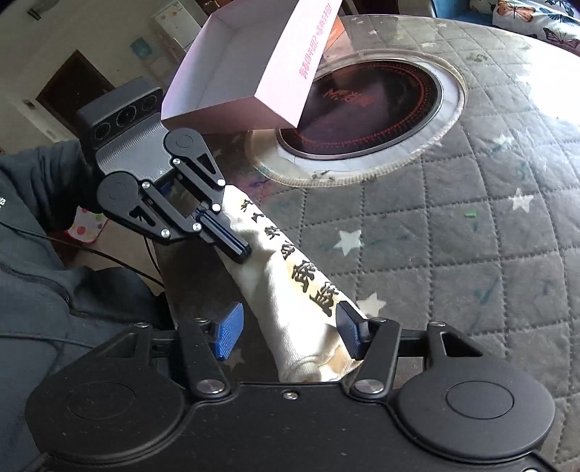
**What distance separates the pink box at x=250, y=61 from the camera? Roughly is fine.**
454 millimetres

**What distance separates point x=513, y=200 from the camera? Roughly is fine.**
165 millimetres

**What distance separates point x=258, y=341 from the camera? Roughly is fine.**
221 millimetres

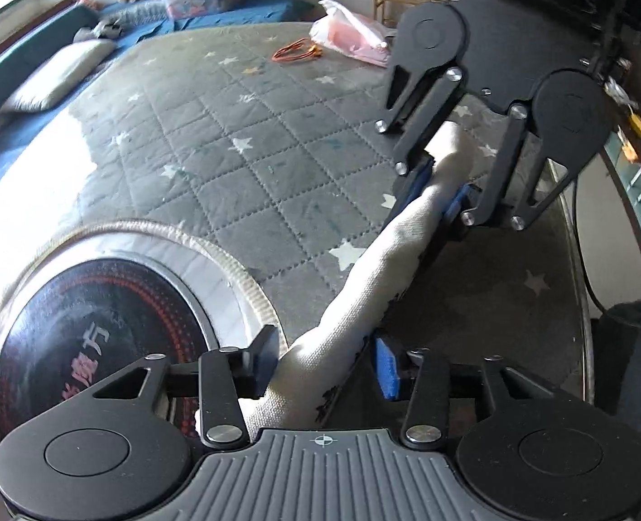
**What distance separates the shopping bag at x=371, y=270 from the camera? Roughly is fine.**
164 millimetres

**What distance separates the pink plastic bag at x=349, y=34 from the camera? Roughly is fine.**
386 millimetres

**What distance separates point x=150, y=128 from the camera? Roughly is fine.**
340 millimetres

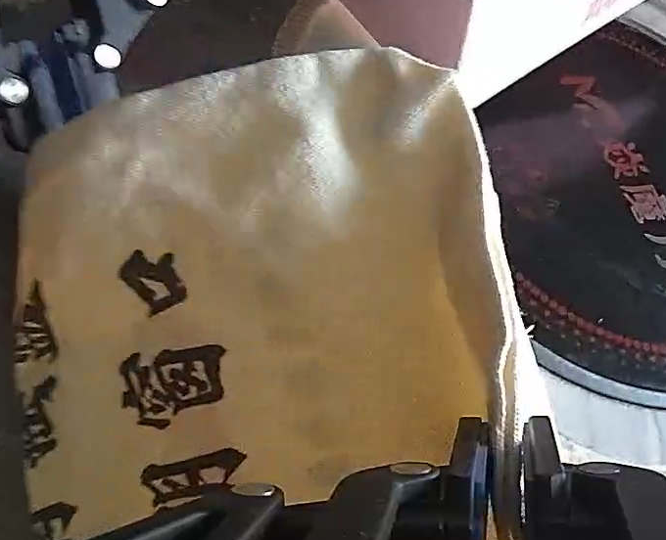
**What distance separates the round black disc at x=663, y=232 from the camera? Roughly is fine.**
302 millimetres

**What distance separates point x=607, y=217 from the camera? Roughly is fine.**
298 millimetres

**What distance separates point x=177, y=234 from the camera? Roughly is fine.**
166 millimetres

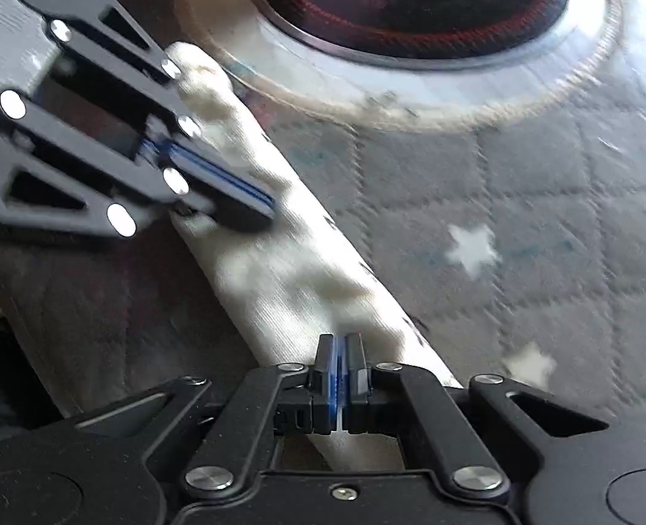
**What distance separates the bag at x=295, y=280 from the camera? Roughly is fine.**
186 millimetres

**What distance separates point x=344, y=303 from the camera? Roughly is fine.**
181 millimetres

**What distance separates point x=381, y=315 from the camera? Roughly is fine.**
176 millimetres

